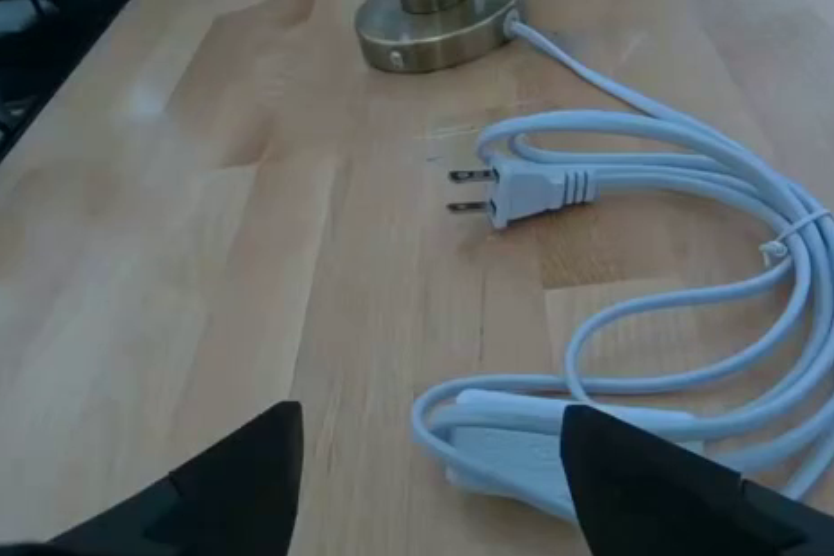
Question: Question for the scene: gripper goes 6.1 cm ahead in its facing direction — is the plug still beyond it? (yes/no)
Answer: Yes.

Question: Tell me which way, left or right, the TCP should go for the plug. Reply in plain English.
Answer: Should be right.

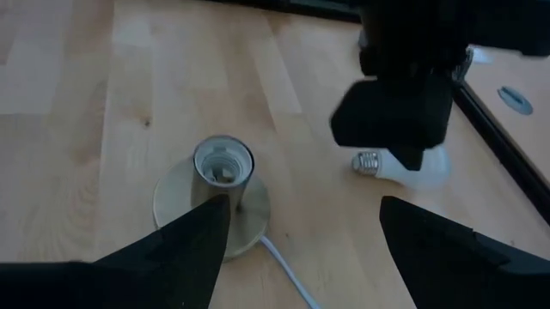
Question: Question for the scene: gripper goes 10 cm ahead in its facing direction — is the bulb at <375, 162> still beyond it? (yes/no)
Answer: Yes.

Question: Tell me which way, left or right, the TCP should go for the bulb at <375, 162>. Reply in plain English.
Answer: Should be right.

